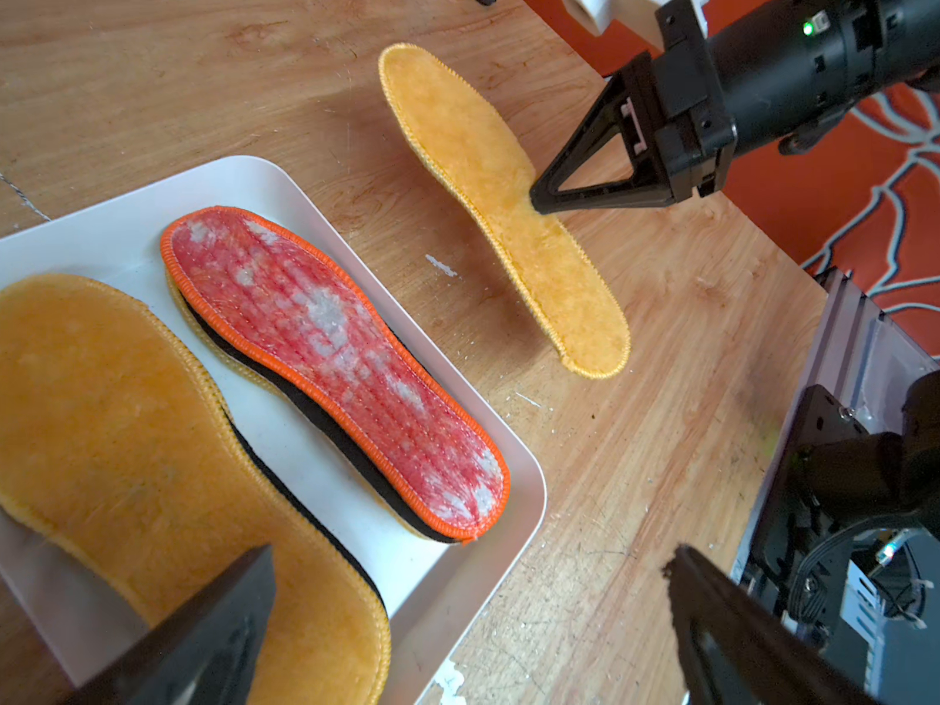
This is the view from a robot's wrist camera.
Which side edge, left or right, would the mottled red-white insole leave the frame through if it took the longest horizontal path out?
right

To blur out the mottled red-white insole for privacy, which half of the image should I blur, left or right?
left

